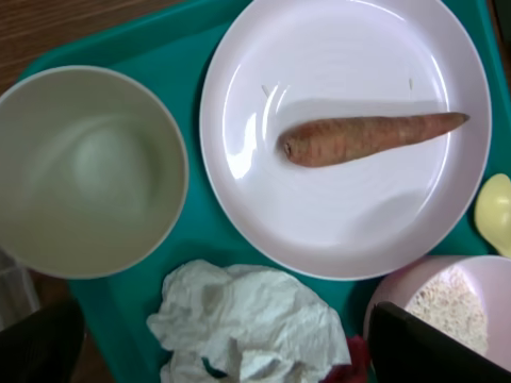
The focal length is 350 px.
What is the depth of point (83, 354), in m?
0.216
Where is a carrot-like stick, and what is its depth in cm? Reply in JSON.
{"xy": [329, 142], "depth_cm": 19.3}
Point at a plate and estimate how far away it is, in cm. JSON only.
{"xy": [319, 59], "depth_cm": 21.7}
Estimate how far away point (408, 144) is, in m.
0.212
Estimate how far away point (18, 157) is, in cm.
13.5
